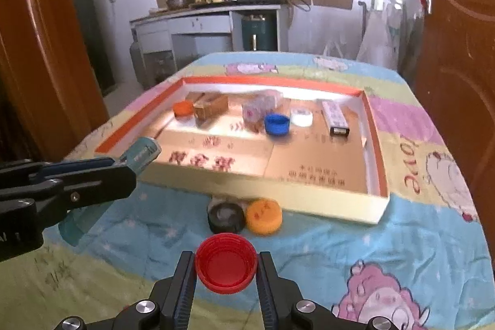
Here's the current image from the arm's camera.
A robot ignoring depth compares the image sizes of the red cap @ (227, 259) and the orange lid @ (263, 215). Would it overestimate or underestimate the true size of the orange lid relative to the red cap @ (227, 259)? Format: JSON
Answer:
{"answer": "underestimate"}
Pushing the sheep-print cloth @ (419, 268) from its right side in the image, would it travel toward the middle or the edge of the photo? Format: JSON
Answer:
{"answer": "the middle"}
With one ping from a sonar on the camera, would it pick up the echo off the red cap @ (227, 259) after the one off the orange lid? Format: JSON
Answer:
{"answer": "no"}
